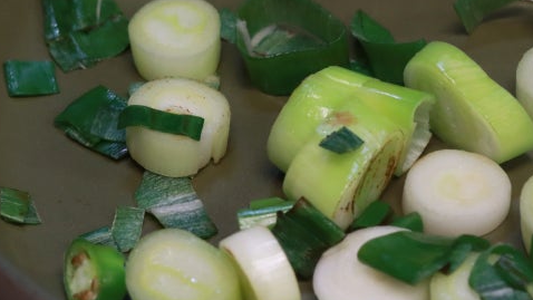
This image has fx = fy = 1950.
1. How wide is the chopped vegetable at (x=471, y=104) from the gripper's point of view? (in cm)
About 1.8 cm.
